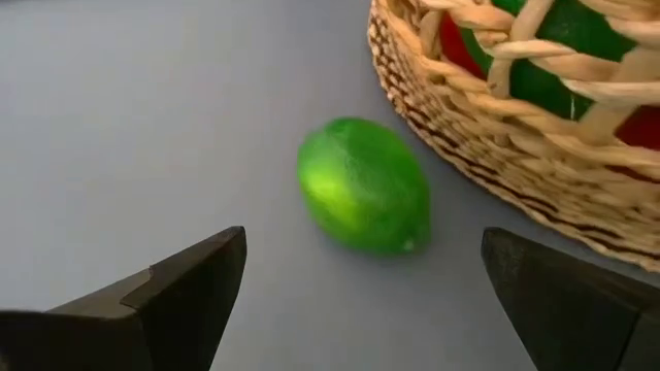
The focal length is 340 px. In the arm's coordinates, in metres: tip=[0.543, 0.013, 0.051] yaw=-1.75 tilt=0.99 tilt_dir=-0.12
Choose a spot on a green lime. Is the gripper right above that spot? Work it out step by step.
Green lime: pixel (363, 186)
Where the gripper would land: (365, 292)
Gap right in the picture: about 0.002 m
Gap up in the picture: about 0.025 m
Picture right, in the arm's axes = (cos(yaw), sin(yaw)) = (cos(-1.75), sin(-1.75)) = (-0.178, -0.984)
Picture up, in the arm's axes = (-sin(yaw), cos(yaw)) = (0.984, -0.178)
Move = gap right * picture right + gap up * picture up = 0.002 * (-0.178, -0.984) + 0.025 * (0.984, -0.178) = (0.024, -0.006) m
New position = tip + move = (0.543, 0.013) + (0.024, -0.006) = (0.567, 0.007) m
Length of the move = sqrt(0.024^2 + (-0.006)^2) = 0.025 m
Lined up (within 0.02 m)? 0.025 >= 0.02, so no
